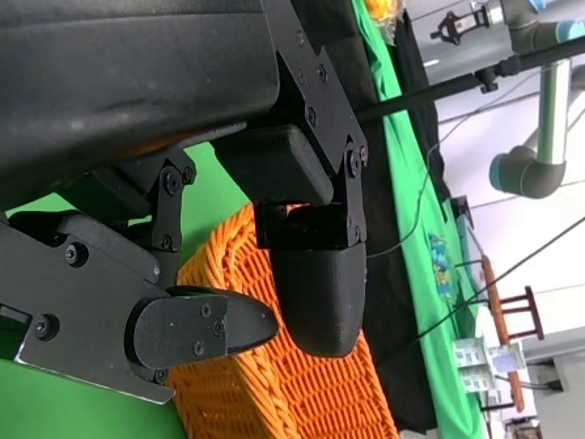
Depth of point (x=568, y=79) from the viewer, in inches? Estimated at 51.6 inches.
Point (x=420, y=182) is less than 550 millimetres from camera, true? No
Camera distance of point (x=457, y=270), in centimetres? Roughly 123.9 centimetres from the viewpoint.
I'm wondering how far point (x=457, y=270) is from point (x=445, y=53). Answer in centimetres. My estimate is 70.0 centimetres.
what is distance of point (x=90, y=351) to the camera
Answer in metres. The depth is 0.089 metres.
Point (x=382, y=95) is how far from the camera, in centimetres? I'd say 89.0 centimetres.
